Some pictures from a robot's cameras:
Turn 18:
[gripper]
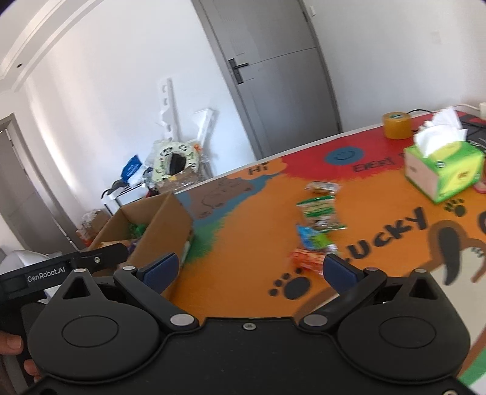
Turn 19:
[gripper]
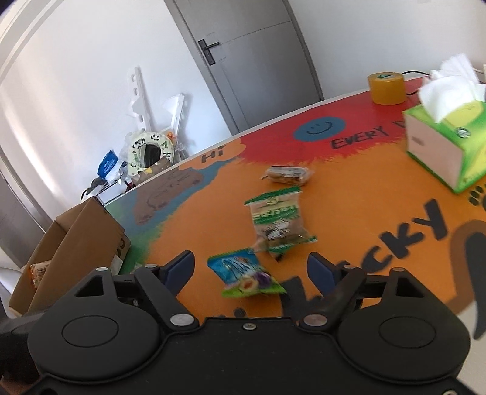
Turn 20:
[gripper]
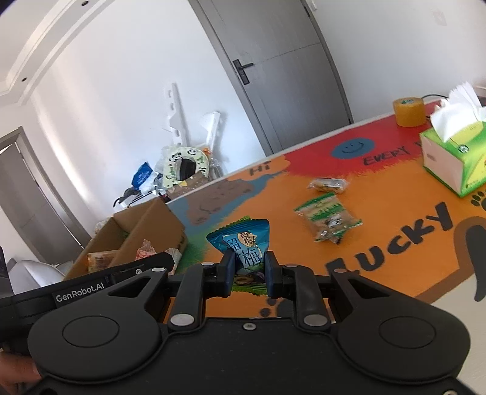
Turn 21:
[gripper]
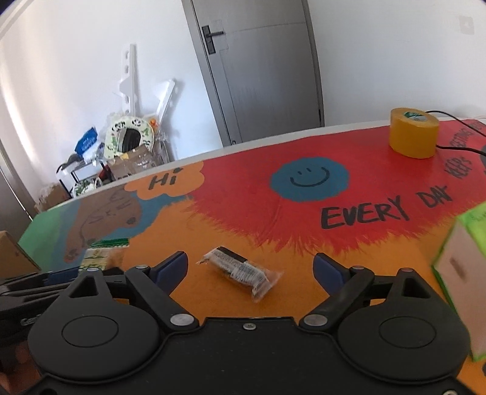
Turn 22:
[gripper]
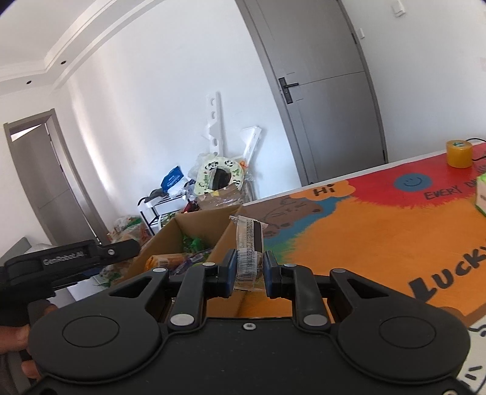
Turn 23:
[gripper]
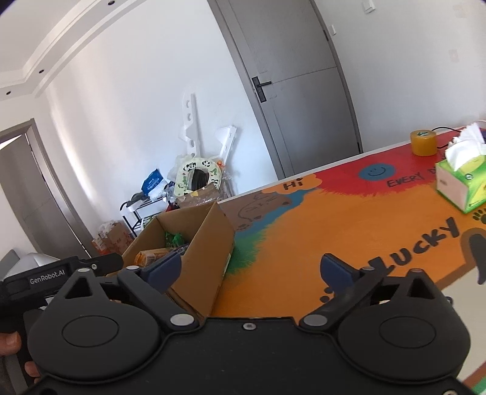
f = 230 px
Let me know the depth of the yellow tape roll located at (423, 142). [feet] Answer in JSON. {"result_ft": 1.4}
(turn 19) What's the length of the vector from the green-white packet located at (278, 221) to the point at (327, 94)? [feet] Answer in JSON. {"result_ft": 5.8}
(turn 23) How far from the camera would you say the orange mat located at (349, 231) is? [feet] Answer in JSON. {"result_ft": 1.1}
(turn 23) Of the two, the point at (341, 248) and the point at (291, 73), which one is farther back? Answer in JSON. {"result": "point at (291, 73)"}
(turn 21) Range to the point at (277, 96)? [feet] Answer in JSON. {"result_ft": 5.2}
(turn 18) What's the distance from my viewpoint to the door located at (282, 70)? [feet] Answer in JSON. {"result_ft": 5.4}
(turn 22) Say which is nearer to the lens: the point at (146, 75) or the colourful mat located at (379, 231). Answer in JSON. {"result": "colourful mat located at (379, 231)"}
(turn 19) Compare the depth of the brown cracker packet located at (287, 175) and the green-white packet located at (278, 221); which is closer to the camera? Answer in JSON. {"result": "green-white packet"}
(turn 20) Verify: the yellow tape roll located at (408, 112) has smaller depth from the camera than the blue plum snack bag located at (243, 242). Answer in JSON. {"result": false}
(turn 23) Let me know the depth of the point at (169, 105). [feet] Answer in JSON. {"result_ft": 5.9}
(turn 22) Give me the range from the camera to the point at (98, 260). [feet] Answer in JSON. {"result_ft": 0.5}
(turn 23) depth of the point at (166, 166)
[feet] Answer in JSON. {"result_ft": 6.7}
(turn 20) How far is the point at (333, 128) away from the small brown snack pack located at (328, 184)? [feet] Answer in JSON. {"result_ft": 5.7}
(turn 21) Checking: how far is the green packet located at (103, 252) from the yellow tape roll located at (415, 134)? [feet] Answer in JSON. {"result_ft": 1.2}
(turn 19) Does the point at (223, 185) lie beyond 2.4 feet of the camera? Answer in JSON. {"result": false}
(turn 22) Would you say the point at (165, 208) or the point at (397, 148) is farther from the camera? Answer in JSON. {"result": "point at (165, 208)"}
